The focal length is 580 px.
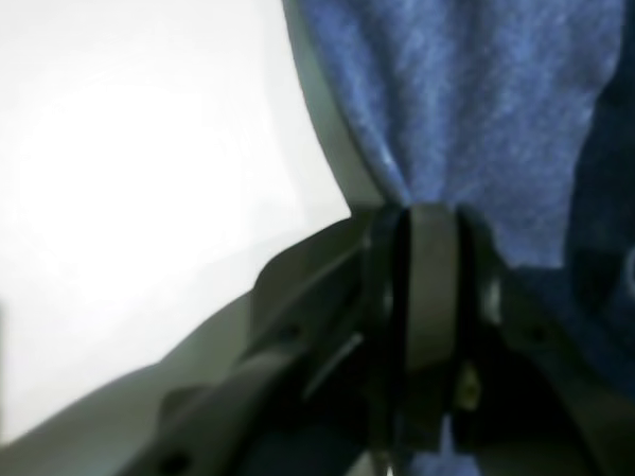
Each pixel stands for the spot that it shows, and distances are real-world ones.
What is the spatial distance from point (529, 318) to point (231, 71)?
8.4 centimetres

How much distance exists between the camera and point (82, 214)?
0.396ft

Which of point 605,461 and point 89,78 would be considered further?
point 89,78

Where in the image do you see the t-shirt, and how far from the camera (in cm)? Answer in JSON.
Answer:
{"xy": [479, 48], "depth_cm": 13.2}

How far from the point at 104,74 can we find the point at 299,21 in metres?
0.042

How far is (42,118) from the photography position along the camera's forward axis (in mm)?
119

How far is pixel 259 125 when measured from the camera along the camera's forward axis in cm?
13.3

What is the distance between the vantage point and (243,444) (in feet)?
0.215

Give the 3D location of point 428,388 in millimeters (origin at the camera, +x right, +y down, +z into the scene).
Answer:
(19, 25, 94)

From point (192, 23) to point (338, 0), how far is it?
31 millimetres

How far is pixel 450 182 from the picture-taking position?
131mm

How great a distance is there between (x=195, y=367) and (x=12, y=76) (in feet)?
0.208

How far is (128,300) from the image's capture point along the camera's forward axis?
12.2cm

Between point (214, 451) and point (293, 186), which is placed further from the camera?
point (293, 186)

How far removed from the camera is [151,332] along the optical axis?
0.123 meters

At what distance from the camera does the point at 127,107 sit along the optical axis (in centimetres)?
12.5

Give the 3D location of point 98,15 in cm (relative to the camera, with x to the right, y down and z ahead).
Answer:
(-4.1, -4.2, 12.4)
